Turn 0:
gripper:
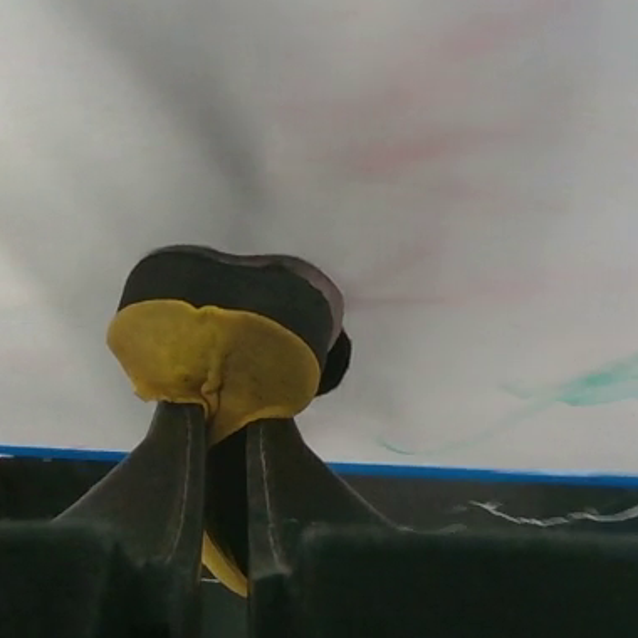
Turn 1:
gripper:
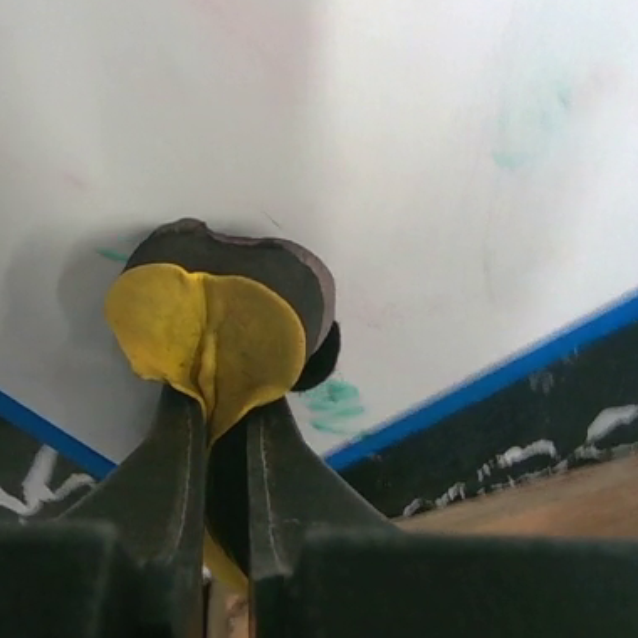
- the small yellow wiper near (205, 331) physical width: 0.034 m
